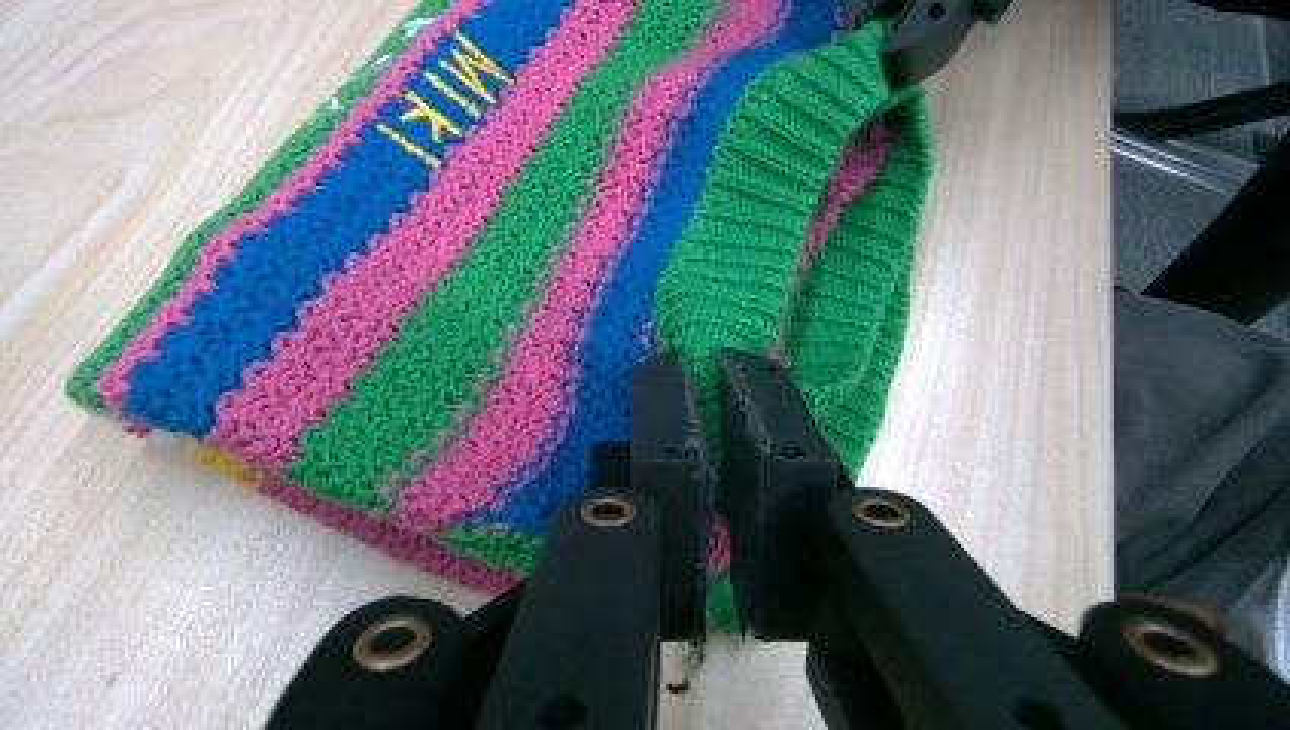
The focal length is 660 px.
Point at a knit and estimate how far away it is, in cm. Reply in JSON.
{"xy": [603, 184], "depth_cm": 12.6}
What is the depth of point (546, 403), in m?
0.10
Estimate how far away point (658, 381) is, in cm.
9.2
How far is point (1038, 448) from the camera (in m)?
0.15
